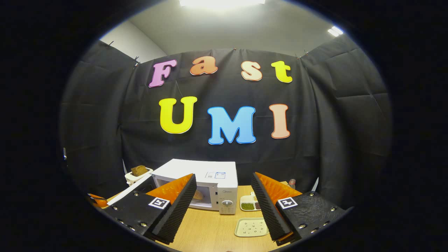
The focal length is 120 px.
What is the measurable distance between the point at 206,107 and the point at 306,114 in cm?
79.2

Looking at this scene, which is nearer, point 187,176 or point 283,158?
point 187,176

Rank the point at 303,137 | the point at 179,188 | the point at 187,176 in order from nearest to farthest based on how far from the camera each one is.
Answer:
the point at 179,188, the point at 187,176, the point at 303,137

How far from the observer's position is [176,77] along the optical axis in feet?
2.525

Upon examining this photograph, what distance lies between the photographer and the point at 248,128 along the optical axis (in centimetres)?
75.3

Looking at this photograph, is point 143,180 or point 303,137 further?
point 303,137

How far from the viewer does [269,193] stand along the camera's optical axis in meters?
0.088

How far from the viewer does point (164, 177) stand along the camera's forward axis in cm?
39.5

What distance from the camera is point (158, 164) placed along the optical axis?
74.6 cm

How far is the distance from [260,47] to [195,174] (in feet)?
7.990

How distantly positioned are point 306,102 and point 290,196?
0.953 metres

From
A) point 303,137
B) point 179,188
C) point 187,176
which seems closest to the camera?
point 179,188

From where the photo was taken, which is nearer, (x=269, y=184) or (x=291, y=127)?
(x=269, y=184)

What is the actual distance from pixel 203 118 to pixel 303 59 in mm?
1205

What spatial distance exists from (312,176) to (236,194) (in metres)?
0.839

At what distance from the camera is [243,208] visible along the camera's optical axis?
42.7 cm

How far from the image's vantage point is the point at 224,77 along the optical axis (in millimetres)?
771

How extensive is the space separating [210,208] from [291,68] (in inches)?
52.91

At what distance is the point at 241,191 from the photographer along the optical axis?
0.606m

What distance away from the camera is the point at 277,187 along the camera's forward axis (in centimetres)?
9.8

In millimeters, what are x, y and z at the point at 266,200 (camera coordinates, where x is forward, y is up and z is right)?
(78, -77, 39)

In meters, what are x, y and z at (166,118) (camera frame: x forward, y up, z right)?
(0.757, 0.080, -0.436)

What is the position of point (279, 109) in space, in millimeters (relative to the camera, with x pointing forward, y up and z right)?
(757, 160, 408)
